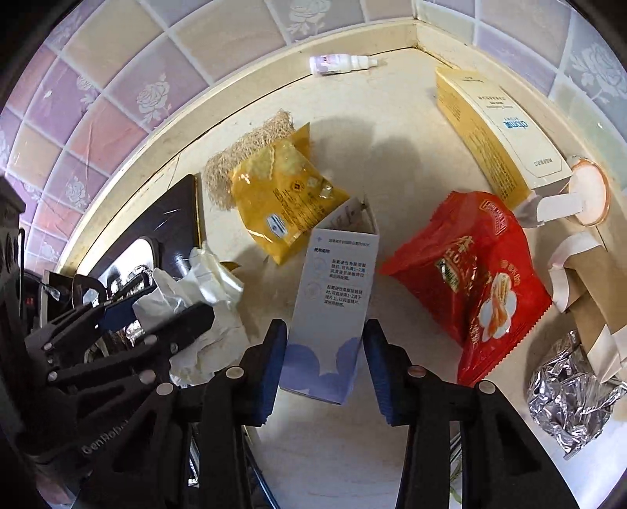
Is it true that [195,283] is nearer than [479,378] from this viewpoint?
No

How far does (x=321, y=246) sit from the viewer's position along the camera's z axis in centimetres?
12.7

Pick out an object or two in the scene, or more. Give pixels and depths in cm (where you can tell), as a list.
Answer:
- round lid [590, 192]
- small white bottle [341, 64]
- red snack bag [474, 282]: 12.5 cm
- yellow snack bag [285, 199]: 18.8 cm

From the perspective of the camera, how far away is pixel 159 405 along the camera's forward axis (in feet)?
0.182

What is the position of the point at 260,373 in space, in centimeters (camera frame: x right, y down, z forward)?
(-2.3, 4.0, 8.1)

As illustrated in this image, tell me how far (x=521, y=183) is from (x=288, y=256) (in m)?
0.192

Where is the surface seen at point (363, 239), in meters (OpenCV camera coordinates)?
(0.022, -0.014, 0.124)

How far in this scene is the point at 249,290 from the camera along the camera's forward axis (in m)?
0.207

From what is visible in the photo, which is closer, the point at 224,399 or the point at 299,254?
the point at 224,399

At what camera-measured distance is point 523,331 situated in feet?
0.340

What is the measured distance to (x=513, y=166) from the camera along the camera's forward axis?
0.120 meters

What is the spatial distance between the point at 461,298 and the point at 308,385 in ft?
0.327

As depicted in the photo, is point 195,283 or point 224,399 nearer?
point 224,399

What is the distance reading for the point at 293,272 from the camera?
200 mm

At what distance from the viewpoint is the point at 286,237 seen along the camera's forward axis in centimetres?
19.0

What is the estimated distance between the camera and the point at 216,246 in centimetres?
23.2

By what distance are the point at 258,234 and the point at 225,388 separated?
5.64 inches

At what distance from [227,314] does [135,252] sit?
20.6 cm
